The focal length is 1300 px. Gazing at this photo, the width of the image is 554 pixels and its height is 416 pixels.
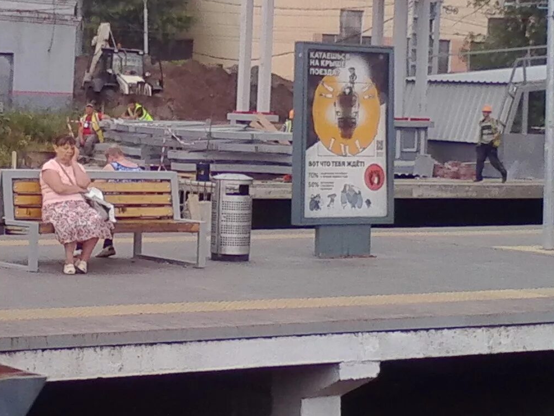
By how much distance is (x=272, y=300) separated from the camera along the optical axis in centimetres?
970

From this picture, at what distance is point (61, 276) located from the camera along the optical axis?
416 inches

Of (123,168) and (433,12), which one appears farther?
(433,12)

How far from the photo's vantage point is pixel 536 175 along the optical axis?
98.0ft

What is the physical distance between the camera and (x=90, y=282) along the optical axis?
404 inches

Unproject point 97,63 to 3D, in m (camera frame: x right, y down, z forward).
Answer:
(-5.87, -4.71, 42.09)

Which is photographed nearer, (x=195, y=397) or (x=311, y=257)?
(x=195, y=397)

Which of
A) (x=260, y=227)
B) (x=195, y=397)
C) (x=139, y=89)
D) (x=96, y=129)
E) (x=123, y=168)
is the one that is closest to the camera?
(x=195, y=397)

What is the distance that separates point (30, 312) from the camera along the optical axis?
8.43m

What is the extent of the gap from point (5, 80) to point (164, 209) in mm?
29728

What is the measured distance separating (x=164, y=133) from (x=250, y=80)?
12549mm

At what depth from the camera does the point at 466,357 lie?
1294cm

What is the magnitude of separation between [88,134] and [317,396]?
1815cm

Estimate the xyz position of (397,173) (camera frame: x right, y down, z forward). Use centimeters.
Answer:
(234, -69, 2599)

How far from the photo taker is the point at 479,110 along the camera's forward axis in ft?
111

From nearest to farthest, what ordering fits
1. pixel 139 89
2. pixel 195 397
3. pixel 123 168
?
pixel 195 397 < pixel 123 168 < pixel 139 89

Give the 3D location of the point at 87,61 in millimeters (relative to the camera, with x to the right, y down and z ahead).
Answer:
(-7359, -5699, 50083)

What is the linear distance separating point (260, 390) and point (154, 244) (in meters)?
4.63

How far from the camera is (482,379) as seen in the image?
13073mm

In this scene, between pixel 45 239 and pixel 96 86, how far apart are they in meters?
28.7

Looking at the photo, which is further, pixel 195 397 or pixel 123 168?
pixel 123 168

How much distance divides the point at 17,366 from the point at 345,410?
4837mm

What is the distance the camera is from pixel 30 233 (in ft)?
36.0
